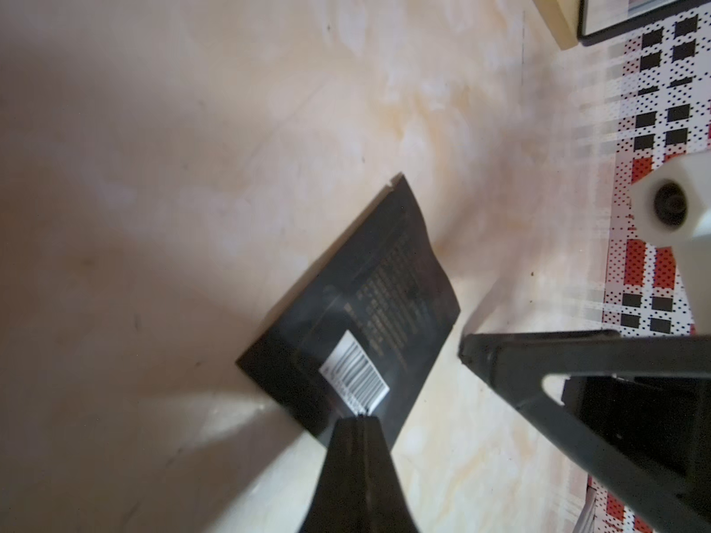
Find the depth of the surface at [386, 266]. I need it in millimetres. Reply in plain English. Measured from the camera, the surface at [386, 266] is 115 millimetres away.
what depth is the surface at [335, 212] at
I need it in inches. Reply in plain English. The surface at [335, 212] lies at roughly 3.9 inches from the camera.
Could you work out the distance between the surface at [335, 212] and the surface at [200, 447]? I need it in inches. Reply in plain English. From the surface at [335, 212] to the surface at [200, 447] it is 2.9 inches.
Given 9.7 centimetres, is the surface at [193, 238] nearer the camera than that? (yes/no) yes
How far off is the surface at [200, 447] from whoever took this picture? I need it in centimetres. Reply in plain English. The distance from the camera to the surface at [200, 447] is 7.8 centimetres.
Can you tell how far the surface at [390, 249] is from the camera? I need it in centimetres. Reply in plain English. Seen from the camera, the surface at [390, 249] lies at a depth of 11.6 centimetres.
